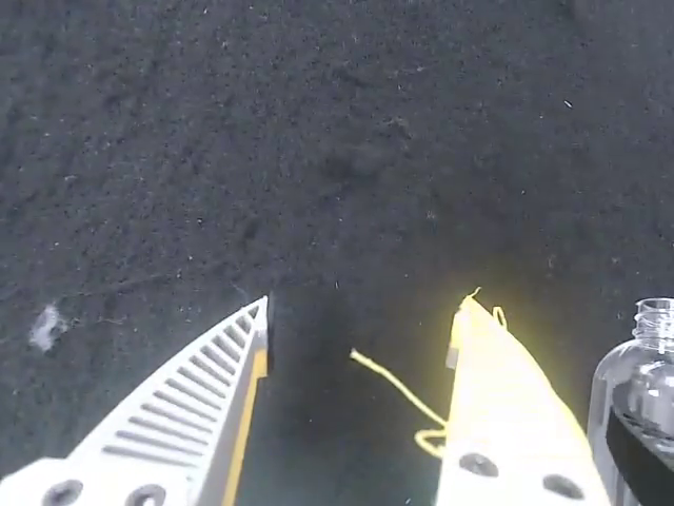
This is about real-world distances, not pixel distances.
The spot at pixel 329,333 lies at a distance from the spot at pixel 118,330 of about 7.1 centimeters.
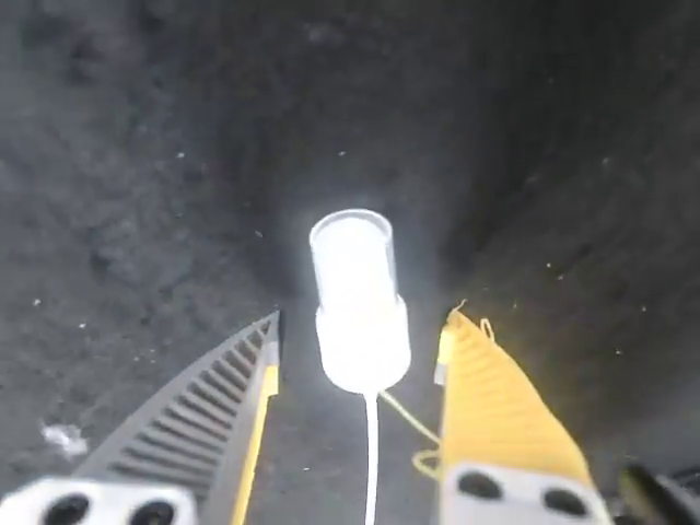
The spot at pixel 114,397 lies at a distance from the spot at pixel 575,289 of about 13.7 centimeters.
